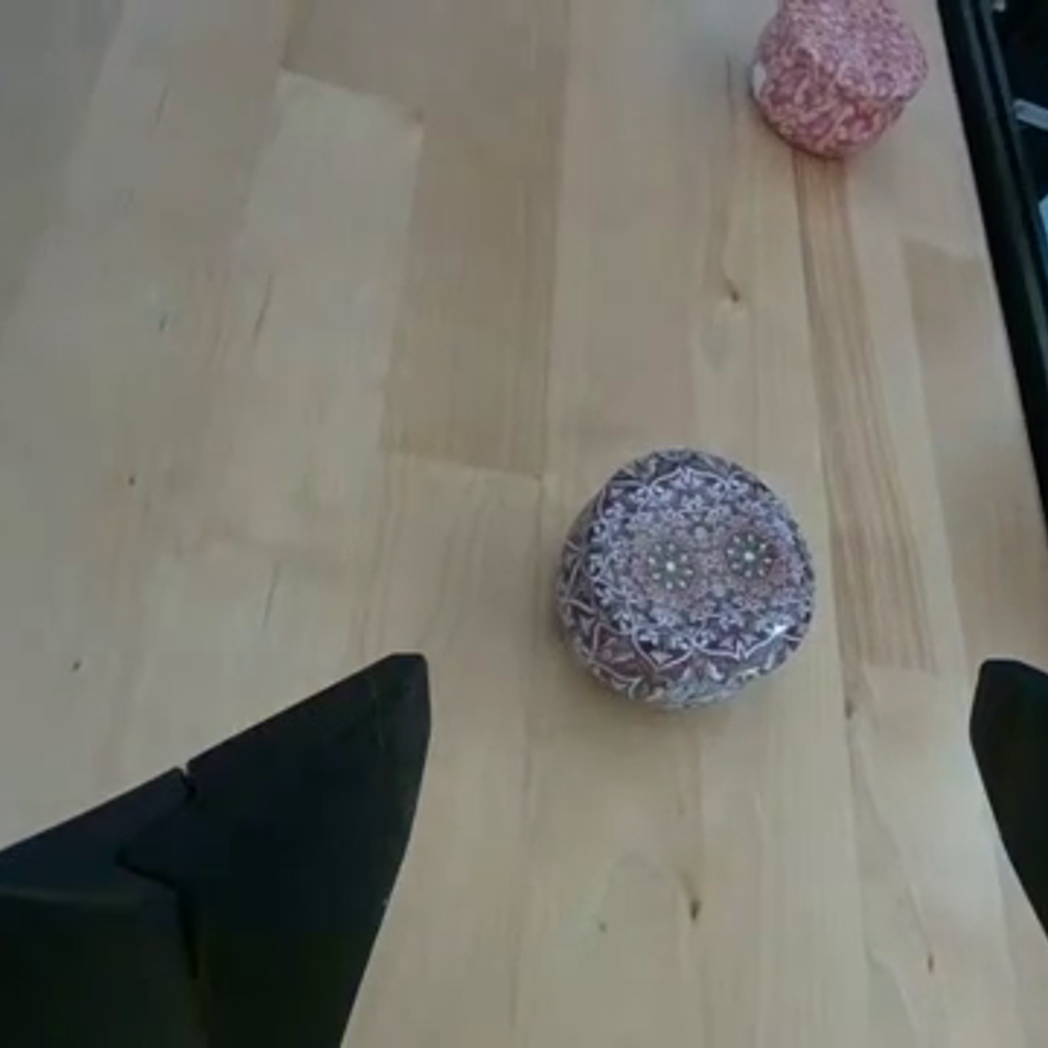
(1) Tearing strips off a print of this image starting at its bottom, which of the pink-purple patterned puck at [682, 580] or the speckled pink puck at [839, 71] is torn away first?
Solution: the pink-purple patterned puck
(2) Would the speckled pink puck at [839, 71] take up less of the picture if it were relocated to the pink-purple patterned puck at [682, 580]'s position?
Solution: no
